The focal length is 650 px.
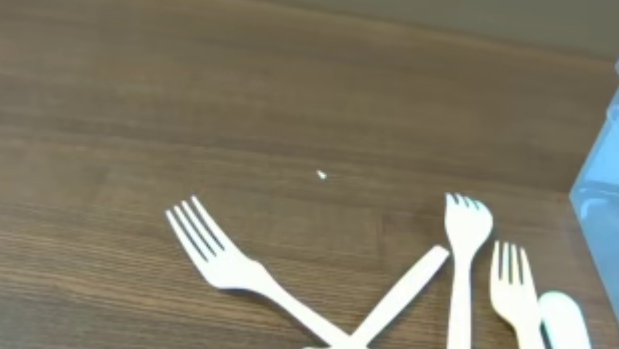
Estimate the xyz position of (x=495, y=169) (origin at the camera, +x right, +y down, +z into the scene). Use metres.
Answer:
(0.126, -0.003, 0.453)

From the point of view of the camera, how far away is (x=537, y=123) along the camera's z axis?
0.518 metres

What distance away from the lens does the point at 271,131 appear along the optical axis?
0.438 m

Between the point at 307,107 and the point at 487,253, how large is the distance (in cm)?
16.7

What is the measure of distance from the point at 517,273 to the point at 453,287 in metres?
0.044

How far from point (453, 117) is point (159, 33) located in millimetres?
241

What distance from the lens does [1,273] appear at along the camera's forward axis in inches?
11.73

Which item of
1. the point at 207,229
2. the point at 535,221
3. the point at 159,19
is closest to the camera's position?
the point at 207,229

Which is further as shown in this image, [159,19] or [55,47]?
[159,19]

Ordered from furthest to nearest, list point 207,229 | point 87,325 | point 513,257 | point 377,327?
1. point 513,257
2. point 207,229
3. point 377,327
4. point 87,325

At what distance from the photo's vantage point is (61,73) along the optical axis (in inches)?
17.55

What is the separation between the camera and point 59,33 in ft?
1.604

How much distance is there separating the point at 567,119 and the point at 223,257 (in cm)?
33.3

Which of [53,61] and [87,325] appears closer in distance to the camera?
[87,325]

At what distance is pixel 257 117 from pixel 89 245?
0.540ft

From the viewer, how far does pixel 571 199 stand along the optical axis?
17.41 inches

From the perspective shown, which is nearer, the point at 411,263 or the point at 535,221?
the point at 411,263

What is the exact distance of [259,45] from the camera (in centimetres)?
53.5

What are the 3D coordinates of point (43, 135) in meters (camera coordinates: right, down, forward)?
(-0.163, -0.024, 0.387)

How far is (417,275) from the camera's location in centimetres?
34.9

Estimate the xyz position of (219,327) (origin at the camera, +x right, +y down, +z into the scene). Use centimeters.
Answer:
(-4.2, 7.1, 30.0)

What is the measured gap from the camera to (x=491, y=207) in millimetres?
418

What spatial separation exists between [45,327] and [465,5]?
18.90 inches
